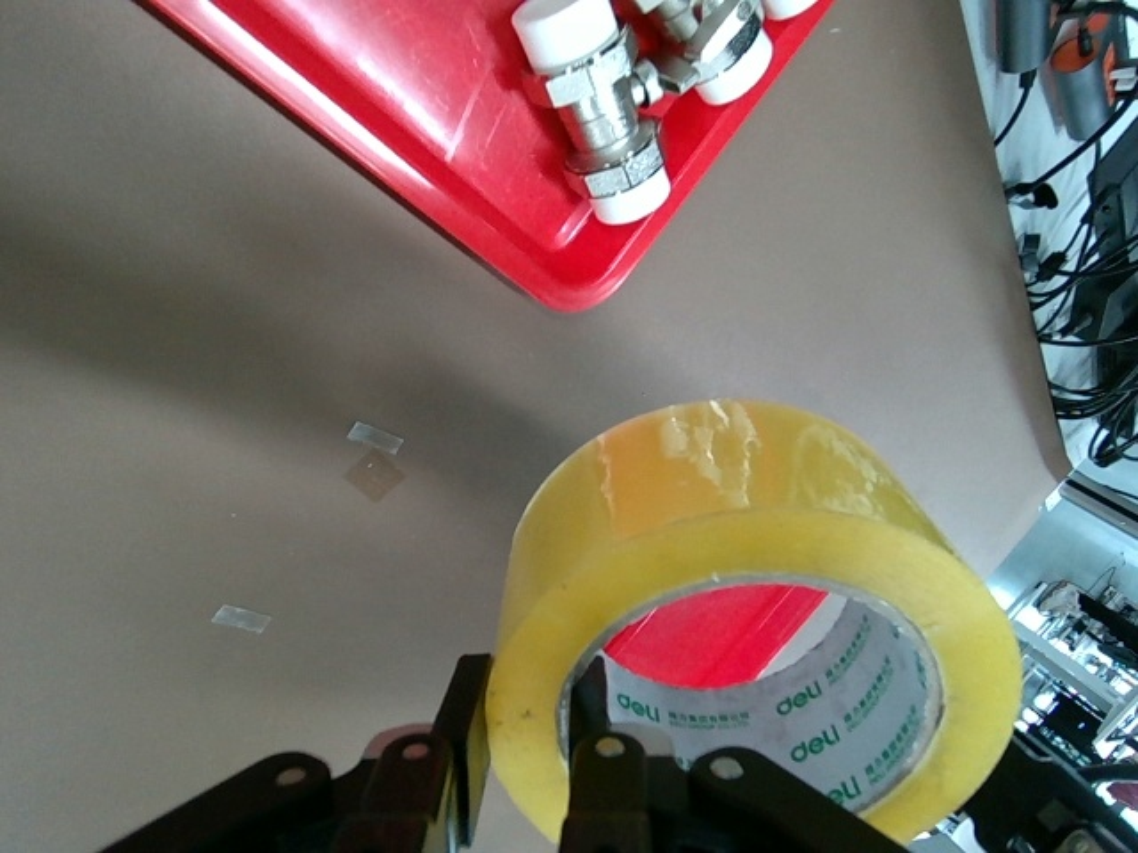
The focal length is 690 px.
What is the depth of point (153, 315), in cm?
29.2
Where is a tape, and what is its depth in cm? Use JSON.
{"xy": [886, 693], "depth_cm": 15.8}
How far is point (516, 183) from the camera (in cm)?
34.7
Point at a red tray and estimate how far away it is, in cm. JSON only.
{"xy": [404, 84], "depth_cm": 29.7}
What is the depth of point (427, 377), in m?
0.379
